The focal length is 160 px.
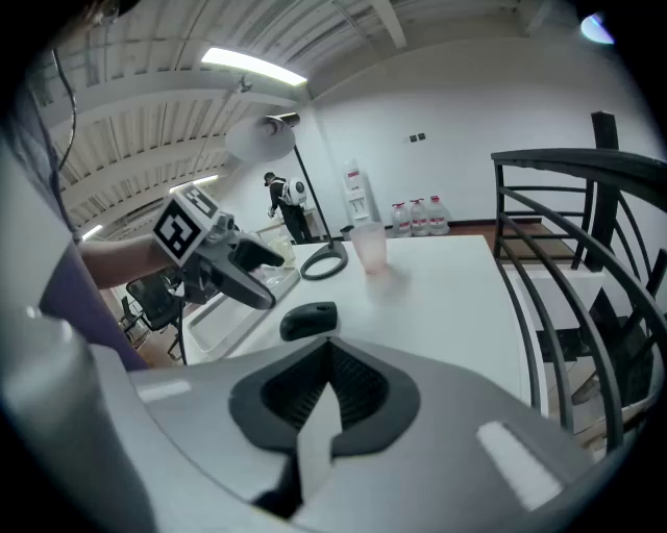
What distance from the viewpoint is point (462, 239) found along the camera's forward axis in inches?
13.65

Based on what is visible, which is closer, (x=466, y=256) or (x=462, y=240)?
(x=466, y=256)

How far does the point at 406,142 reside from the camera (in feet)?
5.996

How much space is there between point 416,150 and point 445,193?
749mm

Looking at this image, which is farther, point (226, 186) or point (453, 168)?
point (226, 186)

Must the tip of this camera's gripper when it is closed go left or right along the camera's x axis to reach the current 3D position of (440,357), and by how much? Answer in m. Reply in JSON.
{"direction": "right", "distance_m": 0.133}

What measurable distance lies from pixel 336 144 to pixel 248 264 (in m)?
2.906

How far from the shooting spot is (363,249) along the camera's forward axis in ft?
1.076

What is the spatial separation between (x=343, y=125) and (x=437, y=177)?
170.5 cm

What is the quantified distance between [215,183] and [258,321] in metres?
6.310

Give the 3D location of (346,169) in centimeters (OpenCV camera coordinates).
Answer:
(19.2, -146.1, 220.9)

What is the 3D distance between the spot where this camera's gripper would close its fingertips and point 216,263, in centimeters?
15.8

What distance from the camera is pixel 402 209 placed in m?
2.140

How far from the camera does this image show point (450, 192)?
6.086ft

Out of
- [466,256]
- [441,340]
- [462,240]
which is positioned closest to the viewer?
[441,340]

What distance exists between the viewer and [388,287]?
297 millimetres

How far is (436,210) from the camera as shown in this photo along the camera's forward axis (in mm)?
1942

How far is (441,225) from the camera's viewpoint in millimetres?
1951

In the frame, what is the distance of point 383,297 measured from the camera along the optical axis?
0.916 feet

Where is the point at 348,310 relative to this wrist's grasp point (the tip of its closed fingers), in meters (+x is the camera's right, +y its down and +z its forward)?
(0.033, 0.032, 0.170)

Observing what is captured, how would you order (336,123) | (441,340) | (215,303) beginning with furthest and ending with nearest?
(336,123) > (215,303) > (441,340)

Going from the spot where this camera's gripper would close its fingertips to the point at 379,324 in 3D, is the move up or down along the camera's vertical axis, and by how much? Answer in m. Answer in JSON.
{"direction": "down", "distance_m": 0.040}

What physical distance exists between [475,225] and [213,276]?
9.467ft

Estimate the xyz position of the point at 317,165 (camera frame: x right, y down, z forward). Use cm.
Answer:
(-30.8, -182.9, 262.1)

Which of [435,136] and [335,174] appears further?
[335,174]

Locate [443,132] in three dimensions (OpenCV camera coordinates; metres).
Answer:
(1.489, -1.791, 1.509)

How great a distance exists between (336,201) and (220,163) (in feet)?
13.608
